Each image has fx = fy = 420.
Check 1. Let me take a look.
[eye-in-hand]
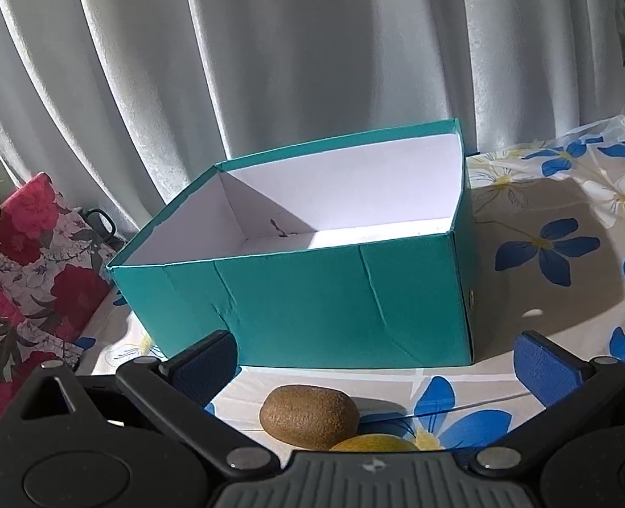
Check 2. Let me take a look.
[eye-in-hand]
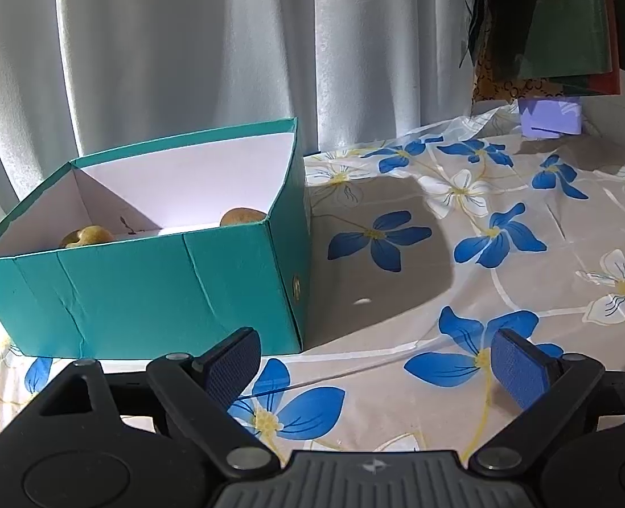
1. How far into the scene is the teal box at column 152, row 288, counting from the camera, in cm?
Roughly 27.3cm
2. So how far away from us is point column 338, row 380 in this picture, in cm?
Roughly 27.7cm
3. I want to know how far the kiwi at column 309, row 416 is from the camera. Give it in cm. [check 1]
Roughly 24.5cm
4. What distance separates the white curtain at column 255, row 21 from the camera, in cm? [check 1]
Roughly 46.6cm
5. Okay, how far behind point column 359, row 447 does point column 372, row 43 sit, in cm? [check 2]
Roughly 28.6cm
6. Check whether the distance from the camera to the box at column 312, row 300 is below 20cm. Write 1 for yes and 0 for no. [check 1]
0
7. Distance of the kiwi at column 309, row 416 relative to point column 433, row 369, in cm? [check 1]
Roughly 9.6cm
